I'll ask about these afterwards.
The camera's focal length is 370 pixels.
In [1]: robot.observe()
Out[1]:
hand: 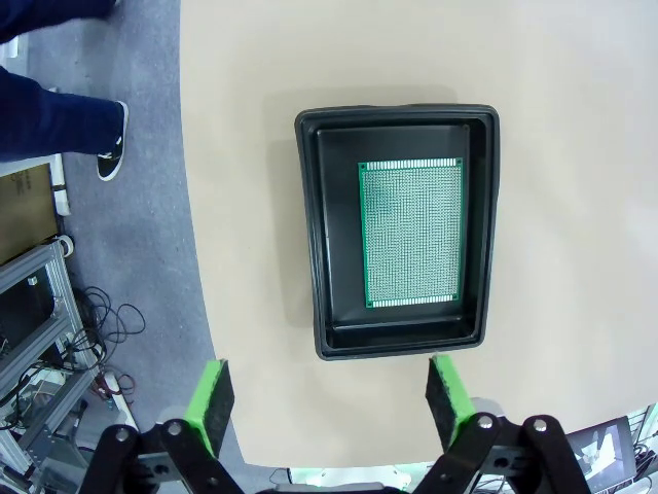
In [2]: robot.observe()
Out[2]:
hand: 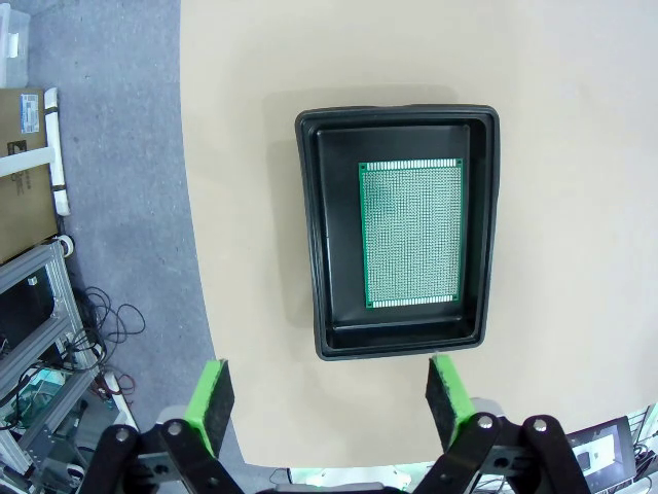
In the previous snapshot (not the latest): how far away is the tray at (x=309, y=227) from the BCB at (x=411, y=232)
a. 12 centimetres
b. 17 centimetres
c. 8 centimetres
c.
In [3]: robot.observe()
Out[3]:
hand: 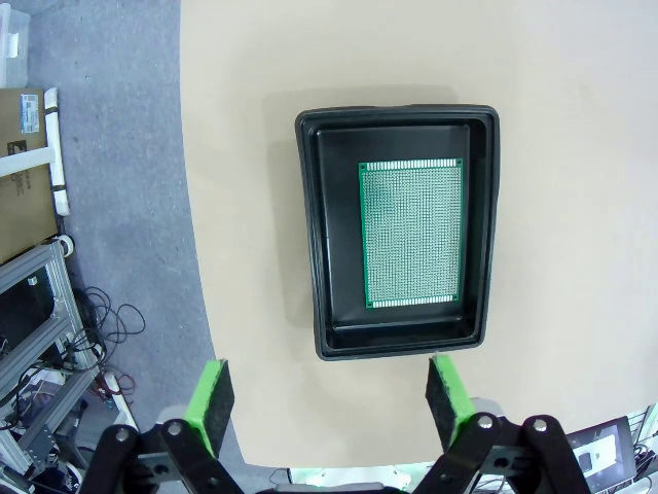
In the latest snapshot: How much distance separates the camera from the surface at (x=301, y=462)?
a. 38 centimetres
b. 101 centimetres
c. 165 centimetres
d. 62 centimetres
a.
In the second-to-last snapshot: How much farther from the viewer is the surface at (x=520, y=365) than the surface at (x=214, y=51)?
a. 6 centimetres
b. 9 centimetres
b.
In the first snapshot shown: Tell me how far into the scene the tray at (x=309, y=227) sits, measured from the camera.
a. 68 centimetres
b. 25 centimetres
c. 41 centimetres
b.
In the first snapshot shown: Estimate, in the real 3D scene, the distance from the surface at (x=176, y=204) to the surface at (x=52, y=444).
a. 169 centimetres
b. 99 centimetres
b.
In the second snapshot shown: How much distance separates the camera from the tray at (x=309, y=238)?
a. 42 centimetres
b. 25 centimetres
b.
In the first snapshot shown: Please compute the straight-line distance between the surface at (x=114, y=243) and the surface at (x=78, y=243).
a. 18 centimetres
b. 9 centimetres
a.
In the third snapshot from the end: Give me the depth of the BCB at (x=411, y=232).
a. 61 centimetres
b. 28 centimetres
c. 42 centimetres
b.
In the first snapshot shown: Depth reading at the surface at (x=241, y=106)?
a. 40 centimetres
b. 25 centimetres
b.
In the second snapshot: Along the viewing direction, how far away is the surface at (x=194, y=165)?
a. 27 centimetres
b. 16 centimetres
a.
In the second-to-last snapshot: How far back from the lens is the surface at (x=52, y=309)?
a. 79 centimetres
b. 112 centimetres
b.
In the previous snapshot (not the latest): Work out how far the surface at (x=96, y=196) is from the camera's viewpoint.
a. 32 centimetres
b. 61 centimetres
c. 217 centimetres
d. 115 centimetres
d.
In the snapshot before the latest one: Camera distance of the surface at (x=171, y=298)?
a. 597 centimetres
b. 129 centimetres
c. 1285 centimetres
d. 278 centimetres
b.
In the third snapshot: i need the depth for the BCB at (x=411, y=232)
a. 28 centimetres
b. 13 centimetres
a.
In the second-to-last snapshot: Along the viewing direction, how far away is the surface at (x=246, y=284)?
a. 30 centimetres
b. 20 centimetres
a.
